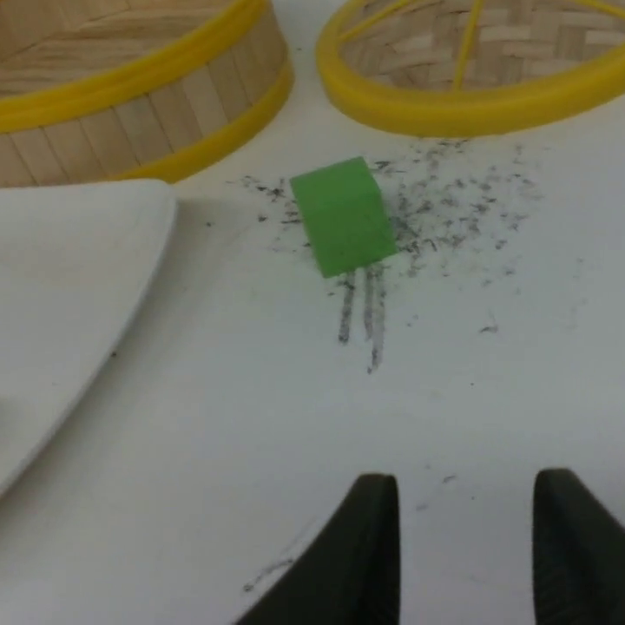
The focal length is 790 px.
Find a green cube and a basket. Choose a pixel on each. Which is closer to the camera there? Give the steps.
Green cube: pixel (338, 194), depth ≈ 33.5 cm
Basket: pixel (55, 92), depth ≈ 38.7 cm
Compare the depths: 33.5 < 38.7
Answer: green cube
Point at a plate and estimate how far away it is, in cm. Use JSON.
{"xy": [6, 272], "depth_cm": 38.6}
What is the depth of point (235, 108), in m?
0.442
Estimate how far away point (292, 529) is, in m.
0.257
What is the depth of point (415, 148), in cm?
42.0
